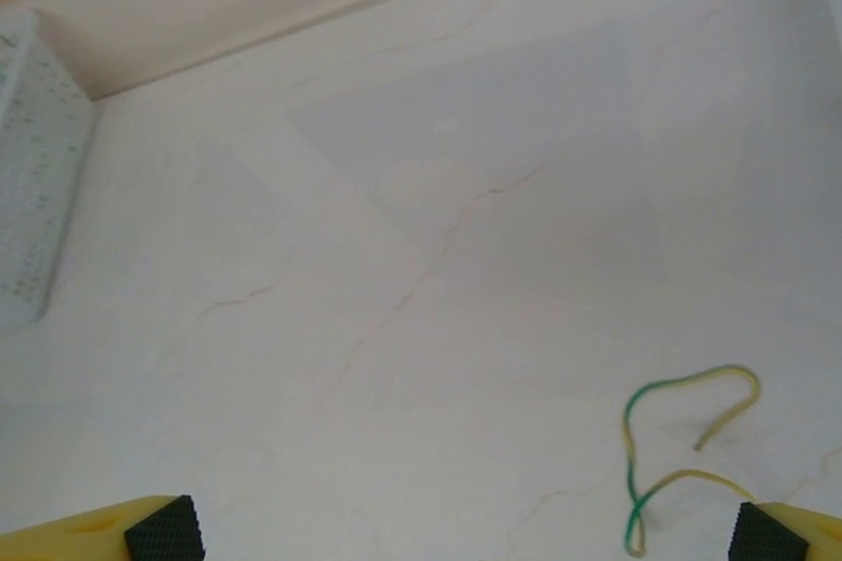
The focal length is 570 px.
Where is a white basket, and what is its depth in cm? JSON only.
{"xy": [44, 117], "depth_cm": 57.3}
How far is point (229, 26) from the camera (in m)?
0.595
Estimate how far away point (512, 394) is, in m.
0.347
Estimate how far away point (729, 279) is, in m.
0.320
